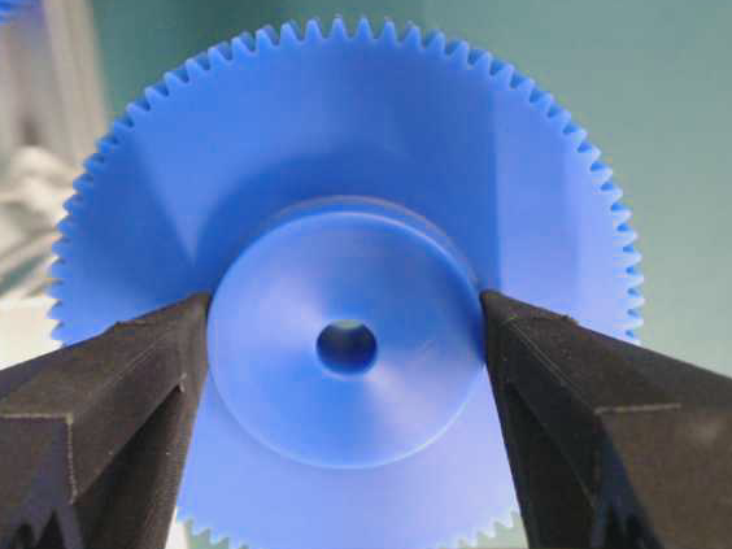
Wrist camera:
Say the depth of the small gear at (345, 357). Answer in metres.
0.168 metres

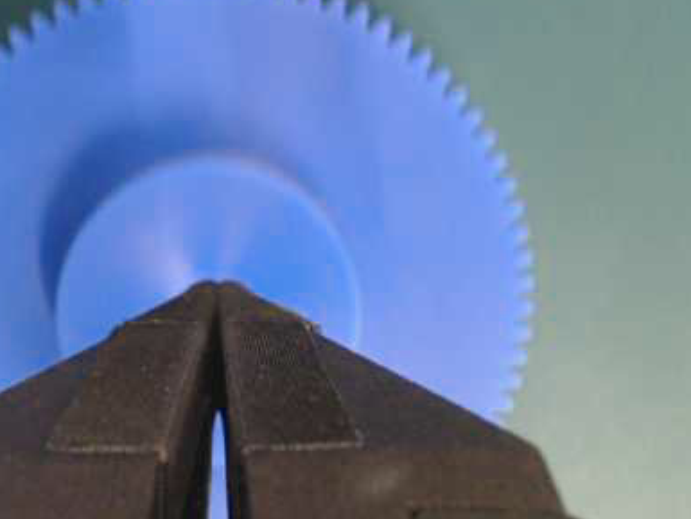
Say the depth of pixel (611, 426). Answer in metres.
0.244 metres

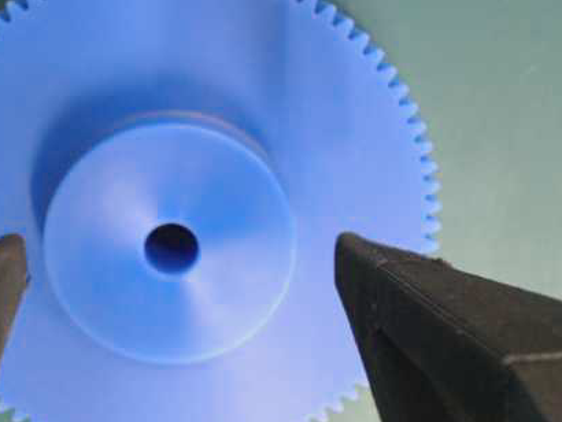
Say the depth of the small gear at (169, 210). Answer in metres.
0.189 metres

